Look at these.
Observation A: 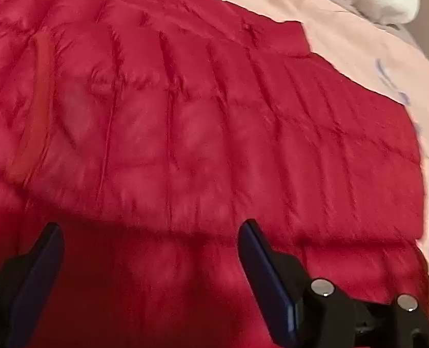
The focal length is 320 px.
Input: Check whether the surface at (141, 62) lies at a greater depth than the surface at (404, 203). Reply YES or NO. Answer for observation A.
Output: NO.
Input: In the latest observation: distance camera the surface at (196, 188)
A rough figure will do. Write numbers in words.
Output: Sixteen centimetres.
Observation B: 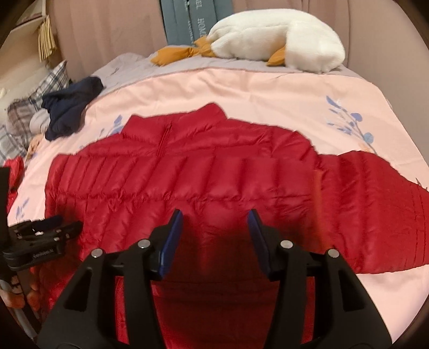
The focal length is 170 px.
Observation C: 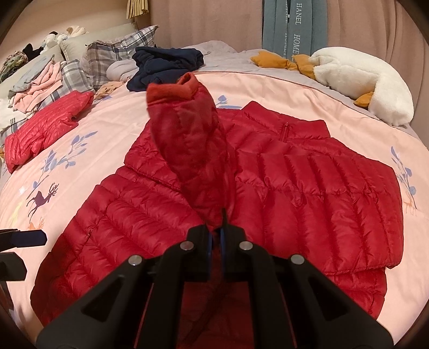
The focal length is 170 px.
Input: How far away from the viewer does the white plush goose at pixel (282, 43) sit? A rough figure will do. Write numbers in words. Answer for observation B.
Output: Thirty-six centimetres.
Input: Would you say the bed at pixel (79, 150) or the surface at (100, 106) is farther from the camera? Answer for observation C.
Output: The surface at (100, 106).
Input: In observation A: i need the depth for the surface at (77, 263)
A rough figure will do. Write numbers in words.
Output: Fourteen centimetres.
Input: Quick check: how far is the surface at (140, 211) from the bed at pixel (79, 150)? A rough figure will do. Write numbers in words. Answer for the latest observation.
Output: Thirty-two centimetres.
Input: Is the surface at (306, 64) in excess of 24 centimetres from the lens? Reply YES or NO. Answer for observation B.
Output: YES.
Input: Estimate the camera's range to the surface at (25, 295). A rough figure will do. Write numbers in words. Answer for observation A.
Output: Seven centimetres.
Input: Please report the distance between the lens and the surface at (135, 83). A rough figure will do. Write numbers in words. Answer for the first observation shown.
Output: Sixteen centimetres.
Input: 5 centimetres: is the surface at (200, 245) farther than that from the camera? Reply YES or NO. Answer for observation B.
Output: YES.
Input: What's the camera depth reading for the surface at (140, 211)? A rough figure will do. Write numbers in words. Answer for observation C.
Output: Eighteen centimetres.
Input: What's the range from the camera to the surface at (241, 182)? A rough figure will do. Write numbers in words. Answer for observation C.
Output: Eighteen centimetres.
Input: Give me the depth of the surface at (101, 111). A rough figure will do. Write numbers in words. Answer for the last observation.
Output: Forty-eight centimetres.
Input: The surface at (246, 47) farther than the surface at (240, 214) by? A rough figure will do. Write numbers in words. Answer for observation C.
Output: Eighty centimetres.
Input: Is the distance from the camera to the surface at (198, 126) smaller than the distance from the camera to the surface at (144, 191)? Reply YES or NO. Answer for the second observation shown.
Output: NO.
